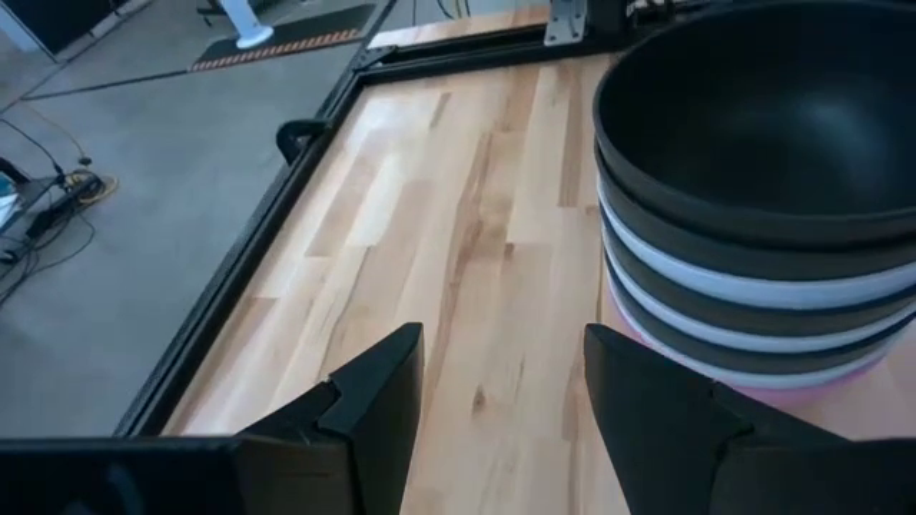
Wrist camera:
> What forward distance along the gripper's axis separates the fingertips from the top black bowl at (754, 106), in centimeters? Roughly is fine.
16 cm
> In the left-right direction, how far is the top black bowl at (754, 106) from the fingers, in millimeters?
145 mm right
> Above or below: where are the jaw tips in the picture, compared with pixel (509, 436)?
above
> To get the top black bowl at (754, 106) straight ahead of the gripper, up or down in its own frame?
up
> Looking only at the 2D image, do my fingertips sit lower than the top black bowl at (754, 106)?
yes
